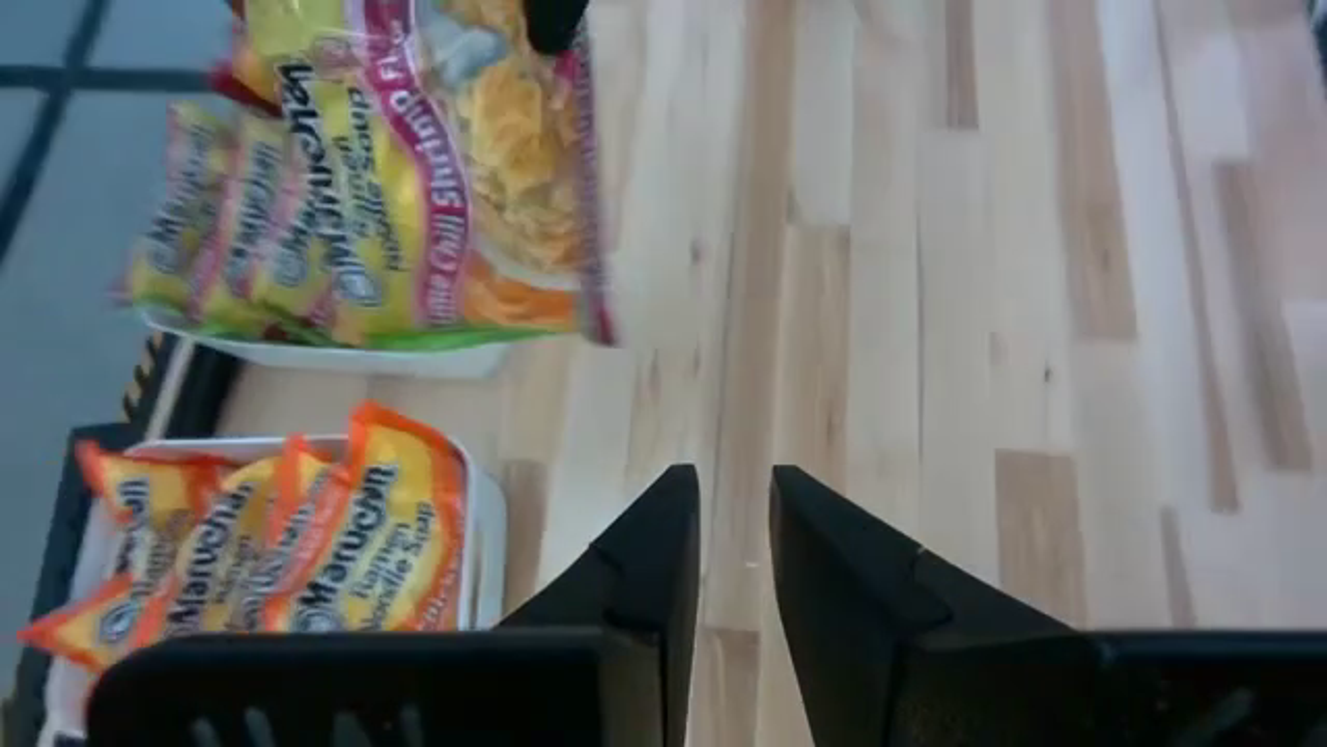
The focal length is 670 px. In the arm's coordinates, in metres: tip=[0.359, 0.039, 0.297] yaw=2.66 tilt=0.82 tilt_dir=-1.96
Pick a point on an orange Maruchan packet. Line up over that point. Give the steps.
Orange Maruchan packet: pixel (376, 569)
Where the gripper would land: (743, 653)
Error right in the picture ≈ -0.159 m
Error up in the picture ≈ 0.025 m
Picture right, in the arm's axes = (cos(yaw), sin(yaw)) = (cos(2.66), sin(2.66)) = (-0.886, 0.463)
Picture up, in the arm's axes = (-sin(yaw), cos(yaw)) = (-0.463, -0.886)
Move = error right × picture right + error up × picture up = -0.159 × (-0.886, 0.463) + 0.025 × (-0.463, -0.886) = (0.129, -0.096) m
Goal = tip + move = (0.359, 0.039) + (0.129, -0.096) = (0.488, -0.057) m
Distance to move = √(0.129² + (-0.096)²) = 0.161 m
Lined up already (within 0.02 m)? 0.161 ≥ 0.02, so no
